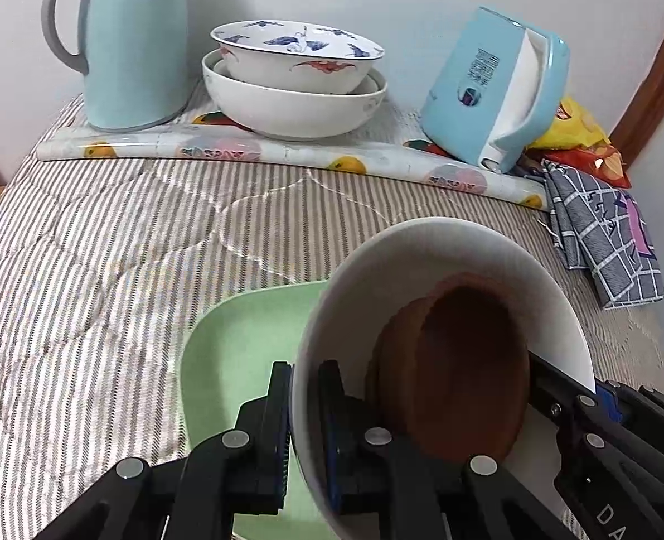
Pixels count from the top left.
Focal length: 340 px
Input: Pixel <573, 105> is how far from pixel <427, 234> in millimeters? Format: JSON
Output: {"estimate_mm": 531}
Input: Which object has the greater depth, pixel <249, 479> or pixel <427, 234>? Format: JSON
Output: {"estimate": "pixel <427, 234>"}
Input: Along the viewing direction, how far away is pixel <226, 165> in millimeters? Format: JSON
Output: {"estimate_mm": 303}
